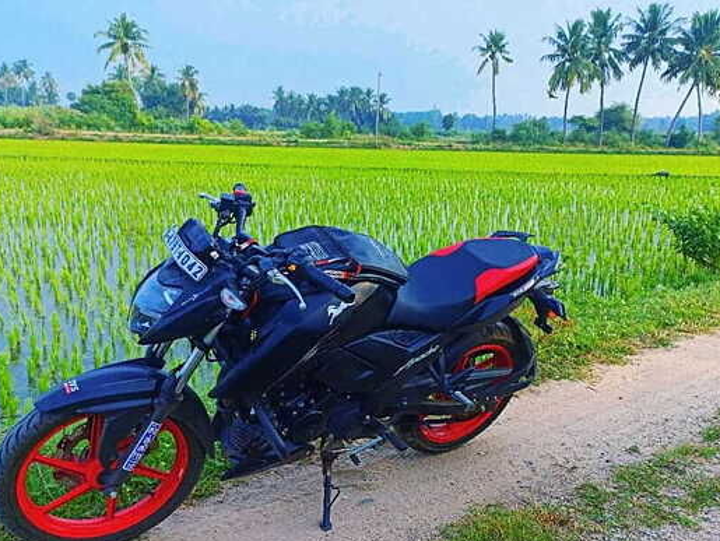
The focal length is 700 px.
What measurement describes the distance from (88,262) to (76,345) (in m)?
2.76

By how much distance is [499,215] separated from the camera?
424 inches

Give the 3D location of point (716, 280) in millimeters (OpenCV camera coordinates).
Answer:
(3385, 94, 6650)

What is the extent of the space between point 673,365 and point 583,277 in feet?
9.37

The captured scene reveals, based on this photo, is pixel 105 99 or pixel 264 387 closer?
pixel 264 387

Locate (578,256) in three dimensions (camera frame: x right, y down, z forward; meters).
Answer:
(2.50, -0.16, 8.04)

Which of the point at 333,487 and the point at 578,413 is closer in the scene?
the point at 333,487

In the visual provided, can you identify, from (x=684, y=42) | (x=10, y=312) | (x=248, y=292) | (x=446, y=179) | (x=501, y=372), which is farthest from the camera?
(x=684, y=42)

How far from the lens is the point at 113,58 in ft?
170

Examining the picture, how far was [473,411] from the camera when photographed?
10.2 feet

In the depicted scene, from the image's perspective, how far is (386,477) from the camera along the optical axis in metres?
2.99

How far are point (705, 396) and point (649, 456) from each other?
2.94 feet

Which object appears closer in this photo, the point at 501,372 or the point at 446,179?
the point at 501,372

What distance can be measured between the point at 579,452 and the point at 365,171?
16237 millimetres

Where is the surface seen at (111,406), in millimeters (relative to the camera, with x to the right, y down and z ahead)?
(-809, 441, 2272)

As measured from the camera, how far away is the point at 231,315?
2334 millimetres

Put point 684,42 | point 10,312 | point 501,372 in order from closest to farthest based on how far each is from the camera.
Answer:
point 501,372 < point 10,312 < point 684,42

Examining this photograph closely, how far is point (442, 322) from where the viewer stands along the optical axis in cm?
271

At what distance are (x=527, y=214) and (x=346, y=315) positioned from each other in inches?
363

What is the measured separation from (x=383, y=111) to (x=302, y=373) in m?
64.8

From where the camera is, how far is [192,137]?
38.1 m

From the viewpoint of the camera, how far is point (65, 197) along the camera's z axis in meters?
11.9

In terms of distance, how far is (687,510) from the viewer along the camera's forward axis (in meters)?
2.71
